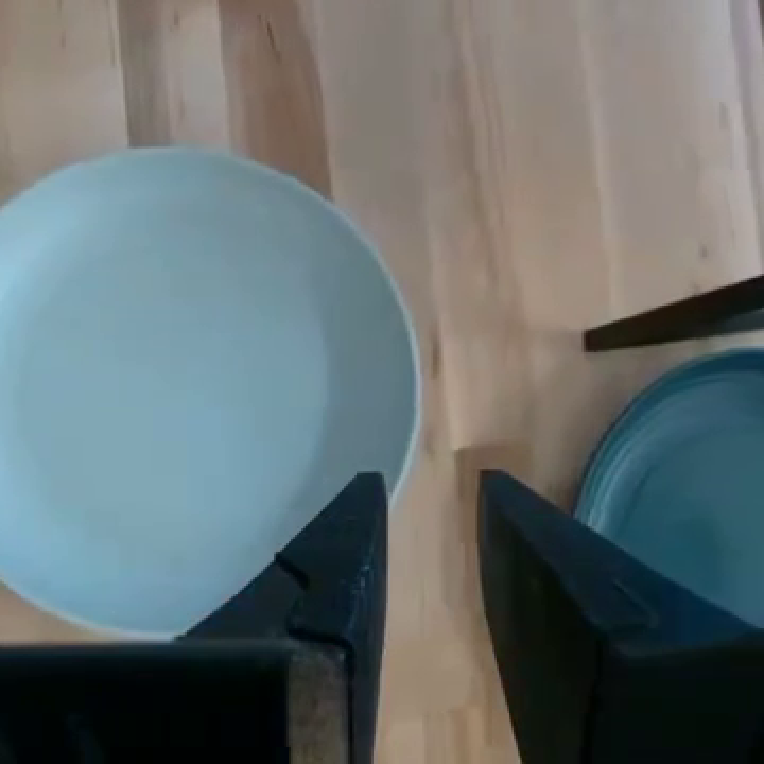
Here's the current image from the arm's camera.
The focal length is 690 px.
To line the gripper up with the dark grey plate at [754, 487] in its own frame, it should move 18.3 cm to the right and 11.4 cm down.
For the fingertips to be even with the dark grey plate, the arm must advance 20.9 cm.
